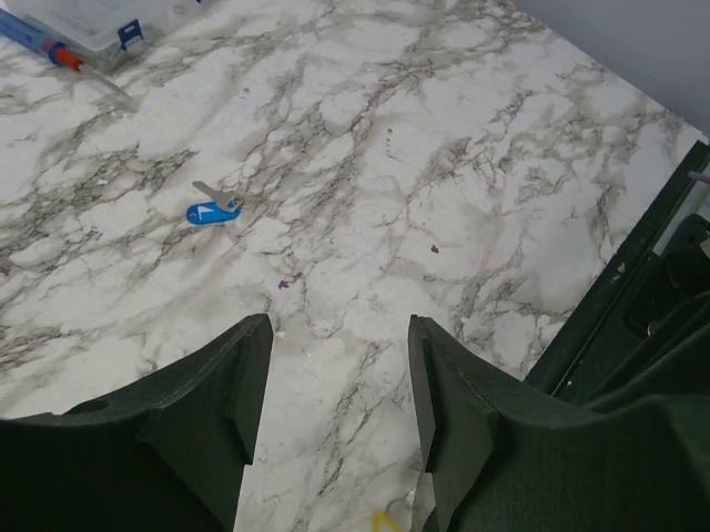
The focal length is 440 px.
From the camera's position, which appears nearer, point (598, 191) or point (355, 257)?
point (355, 257)

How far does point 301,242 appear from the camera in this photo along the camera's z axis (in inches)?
16.06

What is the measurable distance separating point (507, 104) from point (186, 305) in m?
0.46

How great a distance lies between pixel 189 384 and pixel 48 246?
362 millimetres

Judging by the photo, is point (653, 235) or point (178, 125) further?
point (653, 235)

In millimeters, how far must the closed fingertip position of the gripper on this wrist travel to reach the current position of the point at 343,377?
219

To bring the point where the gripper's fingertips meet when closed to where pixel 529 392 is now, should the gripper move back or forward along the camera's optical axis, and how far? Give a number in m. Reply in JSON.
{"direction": "back", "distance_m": 0.067}

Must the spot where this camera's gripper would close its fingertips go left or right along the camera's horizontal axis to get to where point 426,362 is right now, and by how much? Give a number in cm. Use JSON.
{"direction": "right", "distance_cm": 2.6}

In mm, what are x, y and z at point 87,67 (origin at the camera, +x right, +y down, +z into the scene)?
(-283, -213, 447)

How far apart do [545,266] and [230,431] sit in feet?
1.34

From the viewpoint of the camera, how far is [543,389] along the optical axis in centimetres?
38.5

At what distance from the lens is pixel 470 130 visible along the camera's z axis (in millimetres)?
520

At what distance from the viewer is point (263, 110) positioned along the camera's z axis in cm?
47.6

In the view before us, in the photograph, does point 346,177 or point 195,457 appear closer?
point 195,457

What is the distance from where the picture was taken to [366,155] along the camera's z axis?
0.47m

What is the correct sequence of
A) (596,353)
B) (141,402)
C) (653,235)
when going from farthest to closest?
(653,235)
(596,353)
(141,402)

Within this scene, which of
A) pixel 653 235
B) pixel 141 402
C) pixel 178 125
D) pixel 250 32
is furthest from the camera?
pixel 250 32

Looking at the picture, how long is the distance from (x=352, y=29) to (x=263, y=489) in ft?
1.79

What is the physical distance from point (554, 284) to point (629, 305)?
8.3cm

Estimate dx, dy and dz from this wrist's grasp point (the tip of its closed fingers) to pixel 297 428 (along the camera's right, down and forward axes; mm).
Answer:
(-40, 102, 183)

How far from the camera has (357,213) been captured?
434 mm

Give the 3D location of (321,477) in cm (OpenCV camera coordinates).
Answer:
(-2.8, 15.2, 32.0)

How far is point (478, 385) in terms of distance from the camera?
0.09m

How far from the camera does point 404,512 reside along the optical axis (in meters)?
0.32

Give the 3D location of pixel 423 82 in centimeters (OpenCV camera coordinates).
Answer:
(8.1, -23.8, 54.5)

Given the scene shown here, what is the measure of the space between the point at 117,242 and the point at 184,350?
0.12m

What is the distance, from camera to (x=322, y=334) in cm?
37.0
